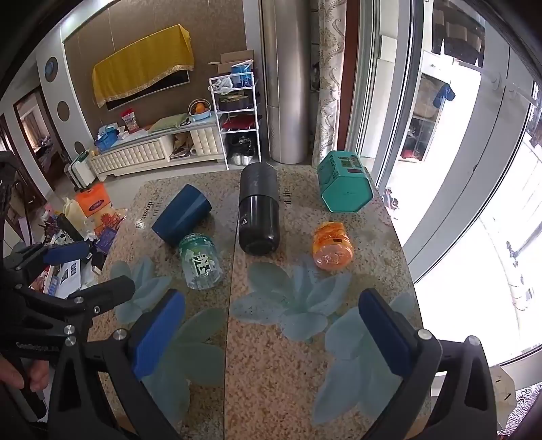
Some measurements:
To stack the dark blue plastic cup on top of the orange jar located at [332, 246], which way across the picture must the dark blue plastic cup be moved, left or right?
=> Right.
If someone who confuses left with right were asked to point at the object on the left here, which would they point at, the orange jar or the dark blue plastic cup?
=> The orange jar.
